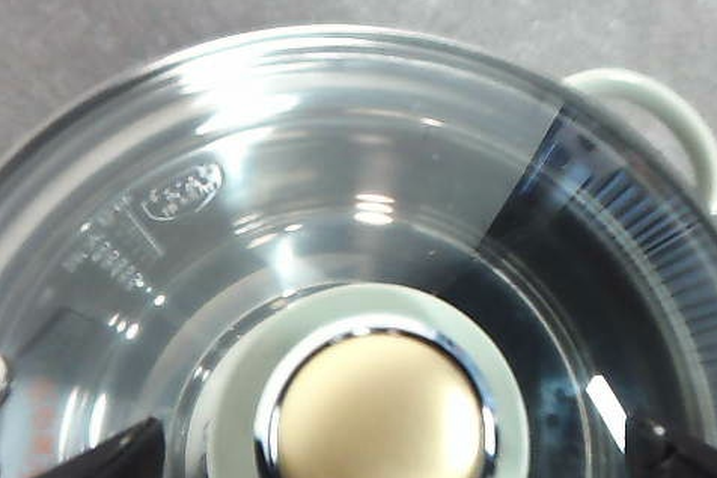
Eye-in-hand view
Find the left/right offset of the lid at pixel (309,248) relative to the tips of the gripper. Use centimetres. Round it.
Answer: 3 centimetres left
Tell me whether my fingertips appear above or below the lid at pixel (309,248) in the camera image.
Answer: below
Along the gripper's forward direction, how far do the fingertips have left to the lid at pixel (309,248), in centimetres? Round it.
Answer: roughly 13 centimetres
